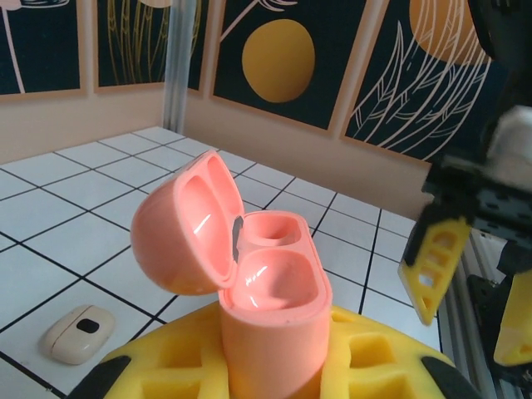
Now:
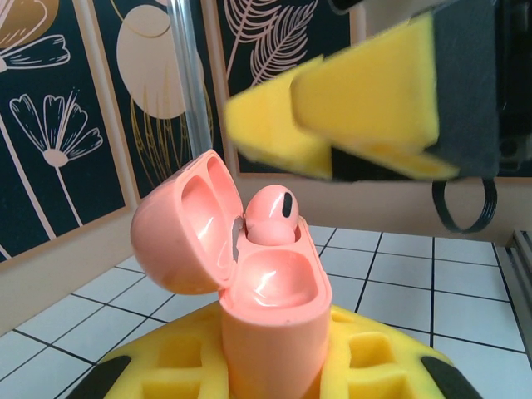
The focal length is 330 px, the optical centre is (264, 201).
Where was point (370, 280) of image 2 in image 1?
[320, 231]
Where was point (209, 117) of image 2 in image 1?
[195, 22]
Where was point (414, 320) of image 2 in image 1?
[351, 271]
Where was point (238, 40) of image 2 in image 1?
out of view
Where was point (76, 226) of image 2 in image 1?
[17, 91]
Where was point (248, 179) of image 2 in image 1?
[221, 104]
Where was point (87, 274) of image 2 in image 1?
[20, 151]
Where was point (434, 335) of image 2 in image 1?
[367, 289]
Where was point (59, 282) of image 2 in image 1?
out of view
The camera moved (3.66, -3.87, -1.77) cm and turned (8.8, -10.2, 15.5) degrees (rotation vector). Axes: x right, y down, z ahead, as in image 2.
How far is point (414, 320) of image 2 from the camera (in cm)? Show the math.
Same point in image 1: (351, 271)
Lens distortion: small
With the camera's turn undone = (351, 271) rotated by (-8.8, 10.2, -15.5) degrees = (448, 295)
Disparity in x = 448 - 414 = 34 px
Pixels from centre = 448 - 264 = 184 px
Depth = (focal length * move right - pixels from centre * move ahead) / disparity = (330 * 3.66 - 184 * (-1.77)) / 34 = (1207.8 - (-325.68)) / 34 = 1533.48 / 34 = 45.1 cm
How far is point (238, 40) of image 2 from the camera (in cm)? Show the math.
Same point in image 1: out of view, so can't triangulate
Depth ~ 77.6 cm
